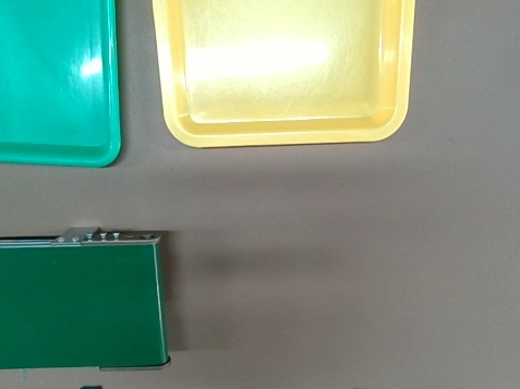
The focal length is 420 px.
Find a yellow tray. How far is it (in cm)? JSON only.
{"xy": [270, 63], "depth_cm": 46.2}
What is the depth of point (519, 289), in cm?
55.8
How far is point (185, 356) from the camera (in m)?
0.573
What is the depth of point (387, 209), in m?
0.519
